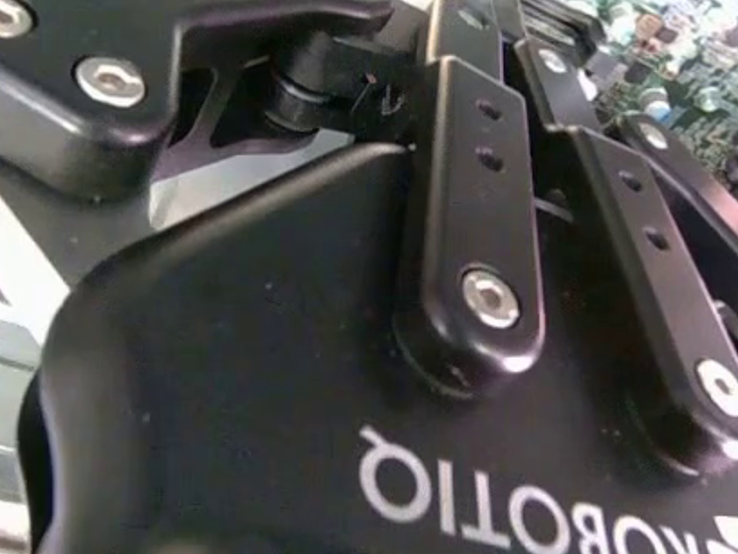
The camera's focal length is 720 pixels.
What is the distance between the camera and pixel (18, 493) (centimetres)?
10.4
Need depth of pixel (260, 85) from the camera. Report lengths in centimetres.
10.3
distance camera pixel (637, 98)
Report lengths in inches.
8.4
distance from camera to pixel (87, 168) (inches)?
2.7
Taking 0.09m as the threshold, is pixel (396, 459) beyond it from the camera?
No.
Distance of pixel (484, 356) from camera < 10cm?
Yes.
